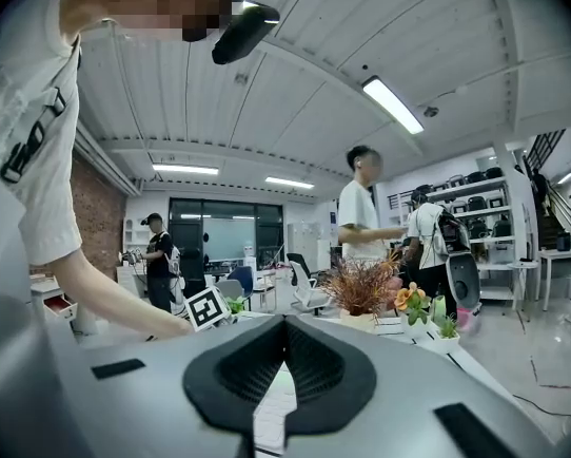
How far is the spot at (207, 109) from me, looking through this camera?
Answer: roughly 1.71 m
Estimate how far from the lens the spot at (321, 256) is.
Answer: roughly 5.00 m
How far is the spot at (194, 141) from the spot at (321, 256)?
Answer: roughly 4.50 m
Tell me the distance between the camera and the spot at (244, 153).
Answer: roughly 2.76 m
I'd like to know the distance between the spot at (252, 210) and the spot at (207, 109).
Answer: roughly 3.26 m
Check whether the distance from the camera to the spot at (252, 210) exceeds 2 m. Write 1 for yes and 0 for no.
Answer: 1
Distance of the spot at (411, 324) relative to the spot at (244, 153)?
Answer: roughly 3.14 m
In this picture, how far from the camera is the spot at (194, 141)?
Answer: roughly 2.33 m
